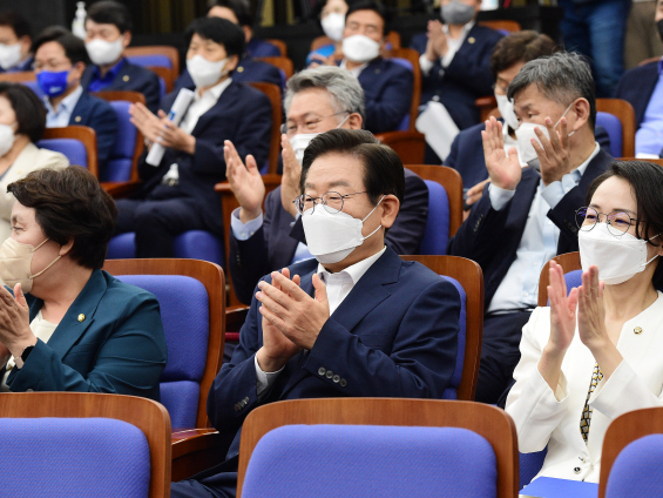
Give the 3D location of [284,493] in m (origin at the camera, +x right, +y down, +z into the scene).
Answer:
(-0.07, 0.39, 2.82)

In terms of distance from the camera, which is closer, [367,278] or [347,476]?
[347,476]

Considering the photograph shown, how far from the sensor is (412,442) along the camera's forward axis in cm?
276

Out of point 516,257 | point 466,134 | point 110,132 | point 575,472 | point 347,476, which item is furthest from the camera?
point 110,132

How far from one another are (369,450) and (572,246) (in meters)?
2.35

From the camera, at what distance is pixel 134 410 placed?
3173 mm

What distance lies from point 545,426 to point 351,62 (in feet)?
21.8

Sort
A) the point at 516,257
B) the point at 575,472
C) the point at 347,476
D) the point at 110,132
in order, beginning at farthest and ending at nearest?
the point at 110,132 → the point at 516,257 → the point at 575,472 → the point at 347,476

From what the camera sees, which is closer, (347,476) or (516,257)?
(347,476)

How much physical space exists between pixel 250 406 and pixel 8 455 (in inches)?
31.3

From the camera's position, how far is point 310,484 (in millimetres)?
2801

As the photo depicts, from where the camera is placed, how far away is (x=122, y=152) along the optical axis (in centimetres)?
938

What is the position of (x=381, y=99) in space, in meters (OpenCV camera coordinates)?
(0.27, -0.79, 9.42)

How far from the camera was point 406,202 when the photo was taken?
5512 mm

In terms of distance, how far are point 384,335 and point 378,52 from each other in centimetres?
623

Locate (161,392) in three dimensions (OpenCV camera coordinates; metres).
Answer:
(-0.45, 0.38, 4.68)

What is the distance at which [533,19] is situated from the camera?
424 inches

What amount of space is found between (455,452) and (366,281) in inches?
50.5

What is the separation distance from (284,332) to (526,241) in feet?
6.72

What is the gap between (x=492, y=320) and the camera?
5.39 metres

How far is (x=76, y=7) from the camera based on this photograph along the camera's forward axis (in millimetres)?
14385

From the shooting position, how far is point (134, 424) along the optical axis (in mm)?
3163

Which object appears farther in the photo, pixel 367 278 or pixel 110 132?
pixel 110 132
